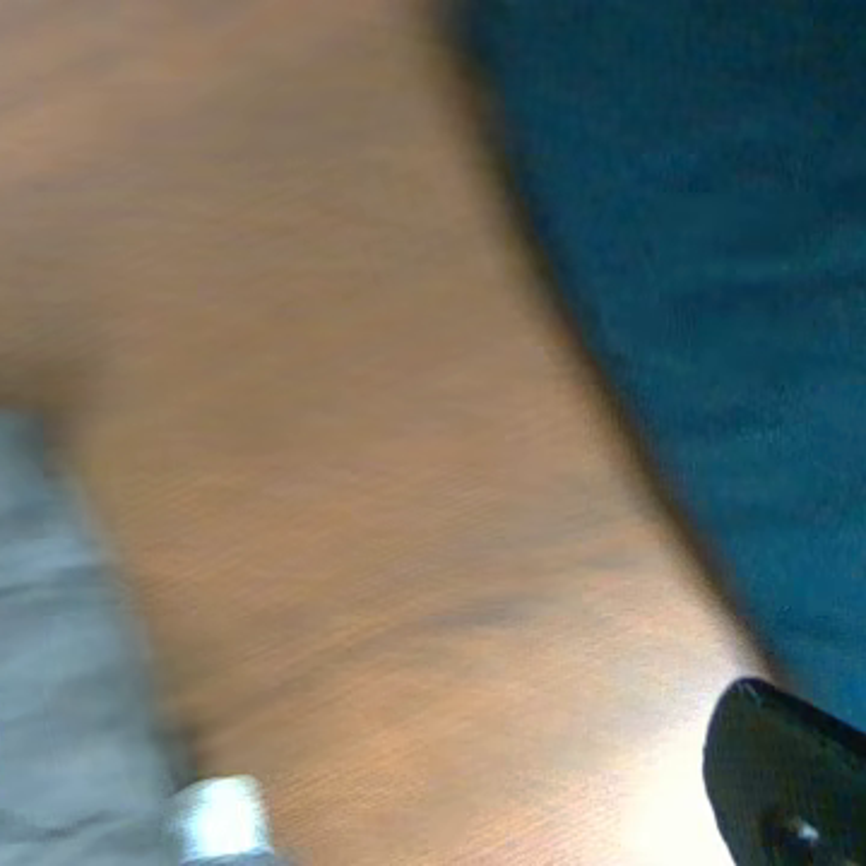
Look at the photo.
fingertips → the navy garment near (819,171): 324 millimeters
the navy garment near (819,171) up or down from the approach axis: up
